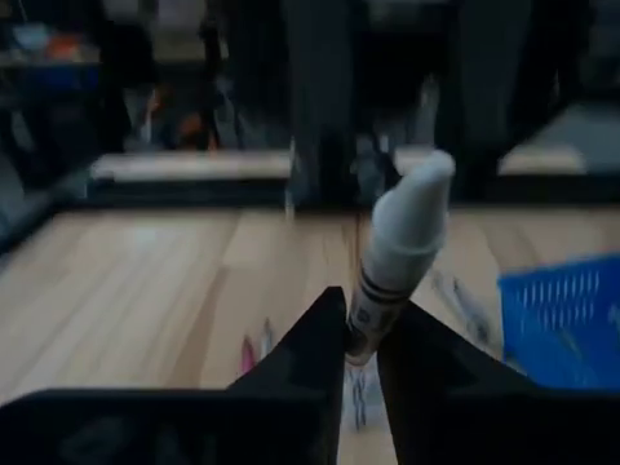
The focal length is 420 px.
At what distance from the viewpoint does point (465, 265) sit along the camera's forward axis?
1.334 ft

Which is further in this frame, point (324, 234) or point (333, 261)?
point (324, 234)

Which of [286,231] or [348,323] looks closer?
[348,323]

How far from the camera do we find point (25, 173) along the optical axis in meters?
2.678

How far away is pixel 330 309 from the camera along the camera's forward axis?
0.090 metres

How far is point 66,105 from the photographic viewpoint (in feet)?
8.258

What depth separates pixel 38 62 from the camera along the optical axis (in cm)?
255.6

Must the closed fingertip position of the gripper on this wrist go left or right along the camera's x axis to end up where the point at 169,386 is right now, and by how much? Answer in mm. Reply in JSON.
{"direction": "left", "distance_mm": 116}

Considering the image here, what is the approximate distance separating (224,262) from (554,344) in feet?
1.010

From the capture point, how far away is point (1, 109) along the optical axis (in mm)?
2508

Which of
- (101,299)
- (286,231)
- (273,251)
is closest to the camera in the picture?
(101,299)

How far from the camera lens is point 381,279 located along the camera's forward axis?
0.066 metres

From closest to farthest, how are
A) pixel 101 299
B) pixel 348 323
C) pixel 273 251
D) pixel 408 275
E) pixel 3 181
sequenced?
pixel 408 275
pixel 348 323
pixel 101 299
pixel 273 251
pixel 3 181

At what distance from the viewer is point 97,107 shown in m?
2.579

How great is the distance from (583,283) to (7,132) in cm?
308.9

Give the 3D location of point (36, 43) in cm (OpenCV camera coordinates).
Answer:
(-163.7, -113.5, 254.7)

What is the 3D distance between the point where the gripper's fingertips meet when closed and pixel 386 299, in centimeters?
4.0

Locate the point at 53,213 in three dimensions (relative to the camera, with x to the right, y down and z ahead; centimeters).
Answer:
(-33.2, -2.4, 54.9)

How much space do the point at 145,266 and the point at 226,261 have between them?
0.085m

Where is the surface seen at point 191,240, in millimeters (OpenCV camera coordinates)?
(-133, 10, 479)

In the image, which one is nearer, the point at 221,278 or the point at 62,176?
the point at 221,278

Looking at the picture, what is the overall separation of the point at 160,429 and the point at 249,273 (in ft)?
1.274

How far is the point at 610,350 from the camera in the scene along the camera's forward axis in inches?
11.82

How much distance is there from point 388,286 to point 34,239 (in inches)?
21.84

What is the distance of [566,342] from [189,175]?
1.640ft

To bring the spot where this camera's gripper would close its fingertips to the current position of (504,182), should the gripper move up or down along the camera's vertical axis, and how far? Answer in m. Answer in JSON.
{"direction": "up", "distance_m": 0.083}

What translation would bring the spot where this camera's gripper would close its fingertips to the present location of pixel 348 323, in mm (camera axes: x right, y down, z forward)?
(-6, -1, -23)
